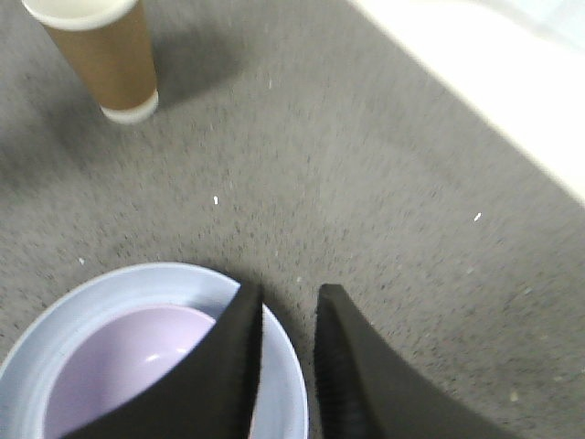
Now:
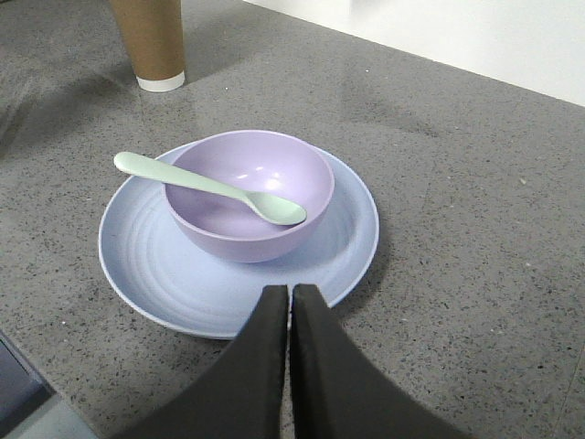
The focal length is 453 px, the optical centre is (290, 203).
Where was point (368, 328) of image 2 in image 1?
out of view
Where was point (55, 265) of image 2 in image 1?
out of view
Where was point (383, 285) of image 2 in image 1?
out of view
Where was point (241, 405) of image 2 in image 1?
on the gripper
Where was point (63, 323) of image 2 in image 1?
out of view
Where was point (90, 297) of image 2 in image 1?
out of view
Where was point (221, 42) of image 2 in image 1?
[222, 29]
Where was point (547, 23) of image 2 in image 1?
out of view
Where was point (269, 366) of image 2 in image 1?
on the gripper
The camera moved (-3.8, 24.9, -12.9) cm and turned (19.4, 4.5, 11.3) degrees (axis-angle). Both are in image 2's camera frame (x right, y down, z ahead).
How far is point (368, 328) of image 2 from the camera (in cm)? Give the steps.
Same point in image 1: out of view, so can't triangulate
Depth by eye ≈ 32.6 cm
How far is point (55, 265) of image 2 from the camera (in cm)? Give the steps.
Same point in image 1: out of view, so can't triangulate
Depth by eye ≈ 36.8 cm
